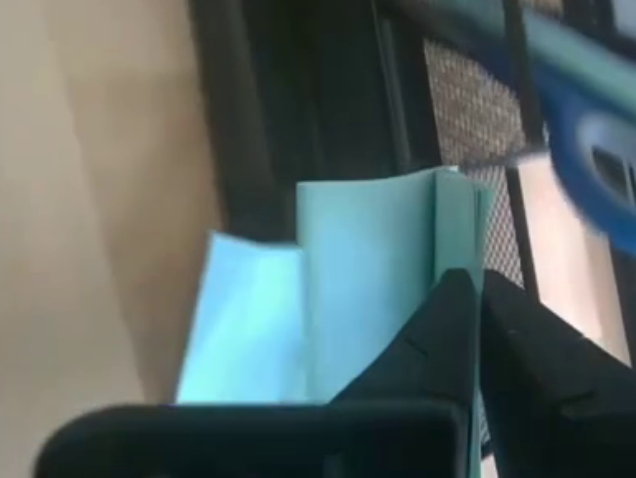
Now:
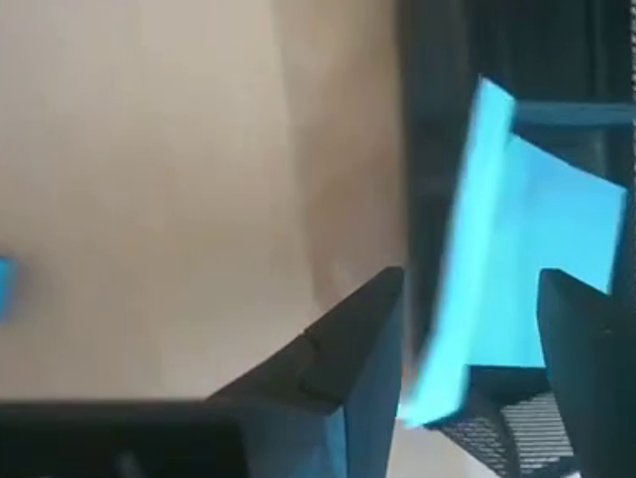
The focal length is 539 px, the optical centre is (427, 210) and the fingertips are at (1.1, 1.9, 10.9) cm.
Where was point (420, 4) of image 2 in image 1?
[225, 97]
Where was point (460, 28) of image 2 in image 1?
[259, 122]
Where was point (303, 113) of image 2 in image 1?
[112, 209]
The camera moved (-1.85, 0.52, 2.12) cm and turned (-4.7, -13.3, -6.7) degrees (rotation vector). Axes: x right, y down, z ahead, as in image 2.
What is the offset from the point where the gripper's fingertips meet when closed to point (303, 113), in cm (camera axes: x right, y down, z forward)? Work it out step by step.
In image 1: (112, 209)
Lens distortion: small
Without the rotation = (112, 209) rotated by (4.7, 13.3, 6.7) degrees = (265, 140)
Parallax in x = 265 - 303 = -38 px
Pixels from centre = 265 - 427 = -162 px
Depth = (focal length × move right - pixels from centre × move ahead) / parallax = (539 × (-1.85) - (-162) × 2.12) / (-38) = (-997.15 - (-343.44)) / (-38) = -653.71 / (-38) = 17.2 cm
Right of the camera = (x - centre x) × depth / focal length = (303 - 427) × 17.2 / 539 = -4.0 cm
Down from the camera = (y - centre y) × depth / focal length = (113 - 210) × 17.2 / 539 = -3.1 cm
From the fingertips = (right, down, depth) - fingertips = (-4.0, -3.1, 17.2) - (1.1, 1.9, 10.9) = (-5.1, -5.0, 6.3) cm
Between the fingers? no
